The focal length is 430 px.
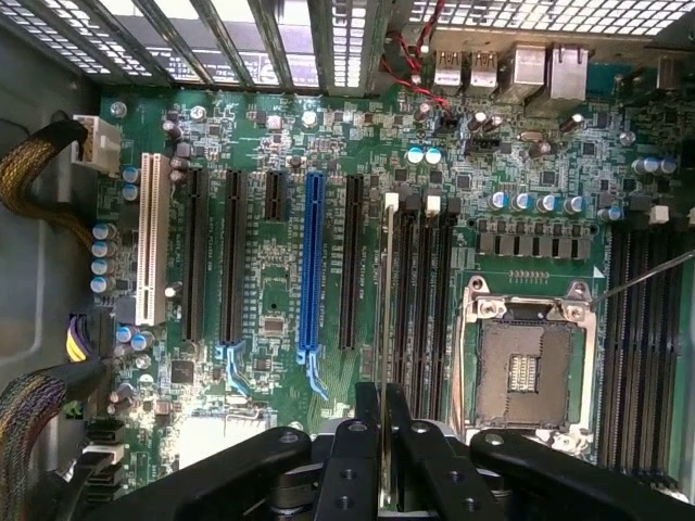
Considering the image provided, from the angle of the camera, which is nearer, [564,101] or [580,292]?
[564,101]

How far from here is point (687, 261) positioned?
22.9 centimetres

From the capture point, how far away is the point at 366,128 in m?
0.226

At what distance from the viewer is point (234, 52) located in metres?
0.185

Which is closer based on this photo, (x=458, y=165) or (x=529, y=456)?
(x=529, y=456)

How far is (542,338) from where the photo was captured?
0.747 ft

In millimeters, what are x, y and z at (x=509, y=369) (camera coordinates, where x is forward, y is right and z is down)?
(228, 87, 56)

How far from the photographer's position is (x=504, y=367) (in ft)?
0.747

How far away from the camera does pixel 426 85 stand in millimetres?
223

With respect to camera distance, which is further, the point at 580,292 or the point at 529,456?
the point at 580,292

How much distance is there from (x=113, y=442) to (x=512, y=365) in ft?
0.708

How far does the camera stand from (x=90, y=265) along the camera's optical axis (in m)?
0.226

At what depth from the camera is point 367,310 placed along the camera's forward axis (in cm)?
22.7

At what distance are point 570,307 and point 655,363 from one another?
5.9cm

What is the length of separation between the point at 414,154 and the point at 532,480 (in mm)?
164

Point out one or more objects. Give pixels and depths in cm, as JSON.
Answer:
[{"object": "green motherboard", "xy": [273, 272], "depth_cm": 22.8}]

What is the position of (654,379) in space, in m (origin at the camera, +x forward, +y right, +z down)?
(0.229, 0.167, 0.062)

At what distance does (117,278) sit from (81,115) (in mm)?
82
